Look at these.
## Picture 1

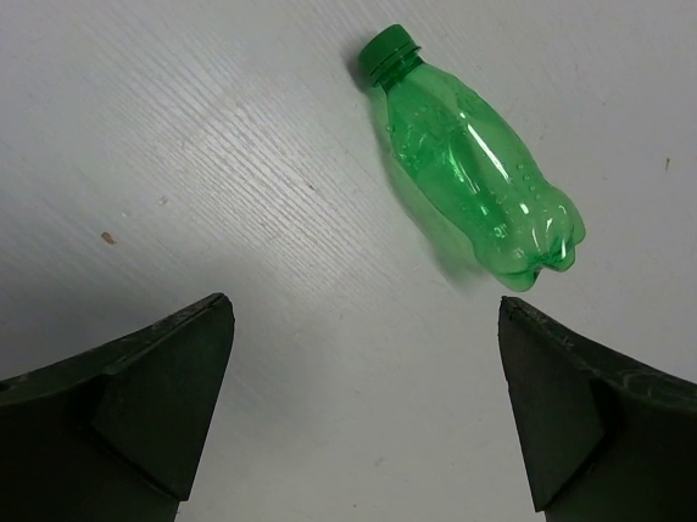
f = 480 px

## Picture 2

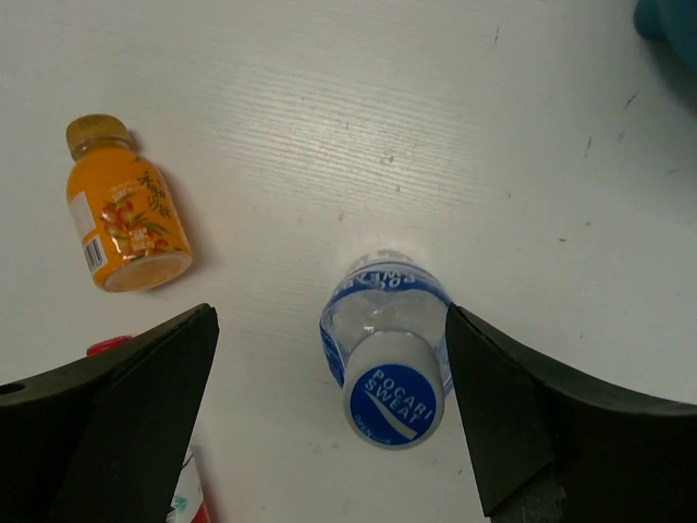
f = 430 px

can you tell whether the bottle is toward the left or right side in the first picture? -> right
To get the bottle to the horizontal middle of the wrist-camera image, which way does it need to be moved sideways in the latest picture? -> right
